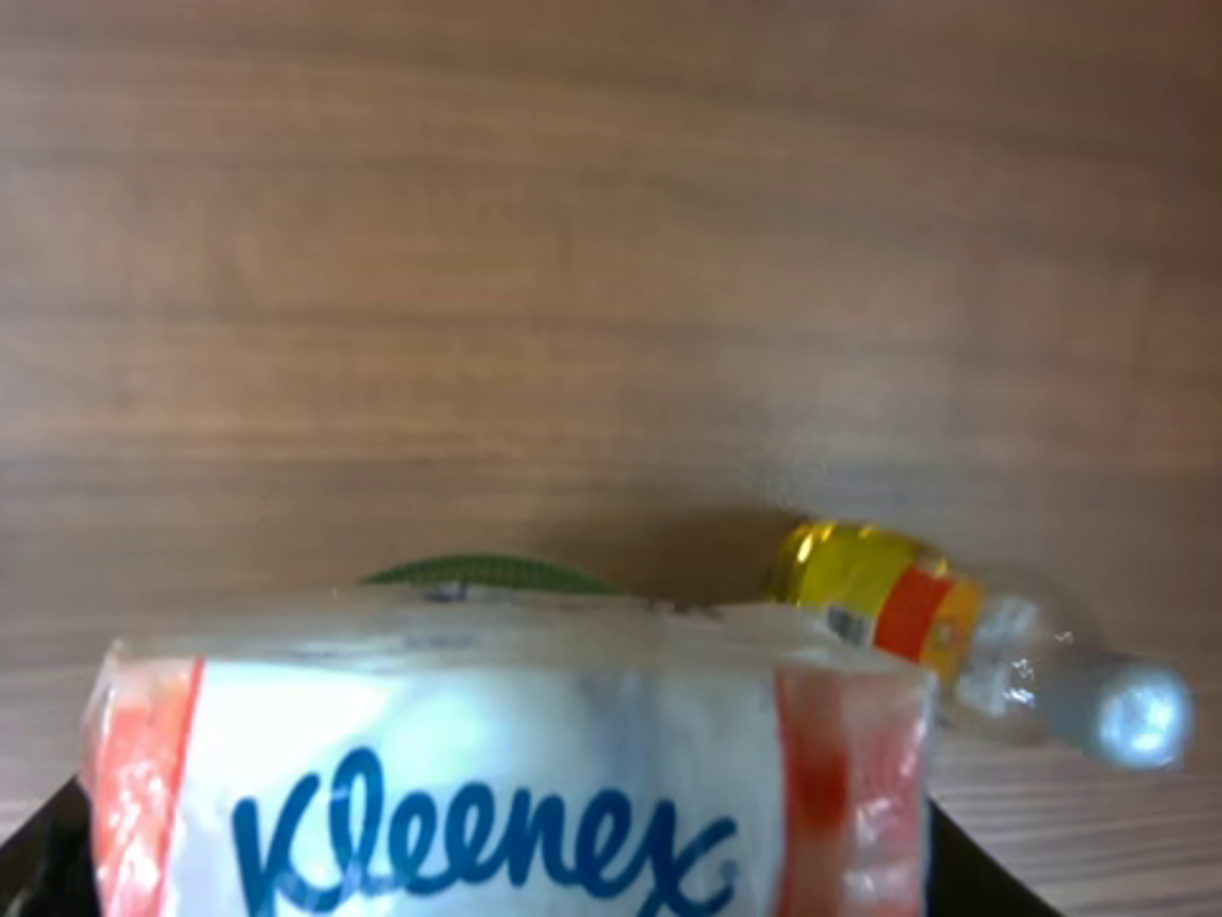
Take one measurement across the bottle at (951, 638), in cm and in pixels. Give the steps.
Real span: about 15.7 cm
Edges: (776, 579), (1190, 720)
Span in the image = sqrt((1190 - 776)^2 + (720 - 579)^2) = 437 px
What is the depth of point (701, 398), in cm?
36.5
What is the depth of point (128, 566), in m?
0.32
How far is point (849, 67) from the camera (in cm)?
37.0
